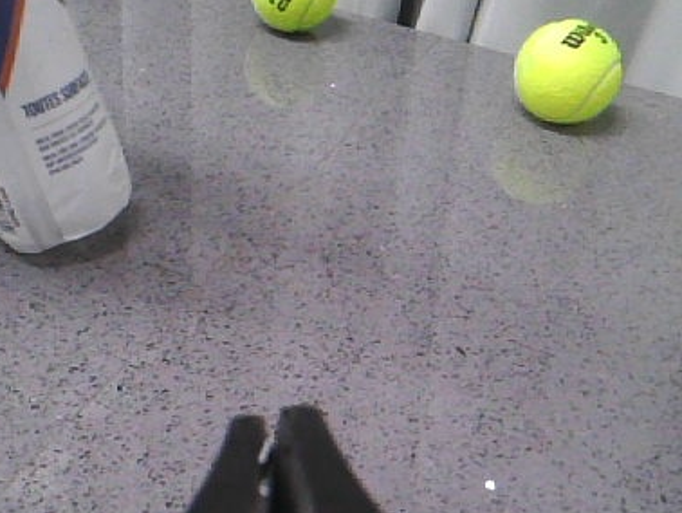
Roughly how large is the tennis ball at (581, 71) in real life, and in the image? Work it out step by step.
Actual size ≈ 6.5 cm
Endpoints: (515, 71), (621, 71)
Apparent size = 621 − 515 = 106 px
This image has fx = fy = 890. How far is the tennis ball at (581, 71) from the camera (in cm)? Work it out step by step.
Depth = focal length × actual size / apparent size = 890 × 6.5 / 106 = 54.6 cm
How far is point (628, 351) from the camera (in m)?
0.41
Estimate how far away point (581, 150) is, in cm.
57.3
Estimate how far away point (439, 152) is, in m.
0.55
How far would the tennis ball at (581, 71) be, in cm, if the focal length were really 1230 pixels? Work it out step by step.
Depth = focal length × actual size / apparent size = 1230 × 6.5 / 106 = 75.4 cm
